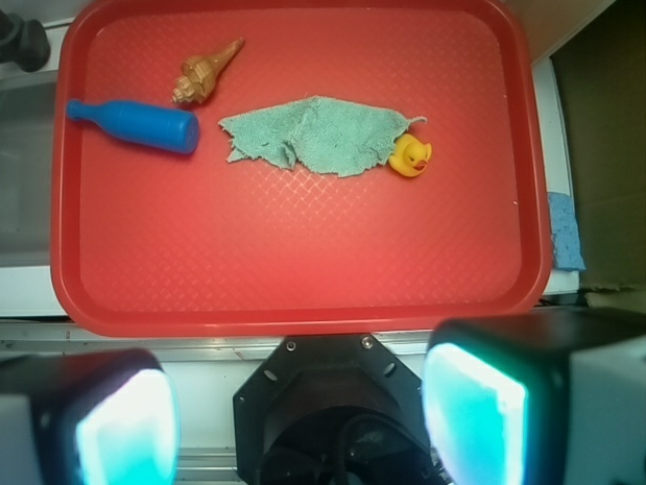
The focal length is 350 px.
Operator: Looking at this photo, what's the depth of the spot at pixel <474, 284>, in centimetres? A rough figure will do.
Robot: 30 centimetres
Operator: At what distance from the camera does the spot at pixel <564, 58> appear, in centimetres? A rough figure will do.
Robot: 31 centimetres
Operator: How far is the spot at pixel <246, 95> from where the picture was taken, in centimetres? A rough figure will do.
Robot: 29 centimetres
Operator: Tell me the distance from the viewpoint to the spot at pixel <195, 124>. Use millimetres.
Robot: 272 millimetres
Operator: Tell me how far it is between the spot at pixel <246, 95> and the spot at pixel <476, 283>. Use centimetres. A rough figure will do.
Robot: 26 centimetres
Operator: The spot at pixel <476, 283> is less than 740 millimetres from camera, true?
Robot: Yes
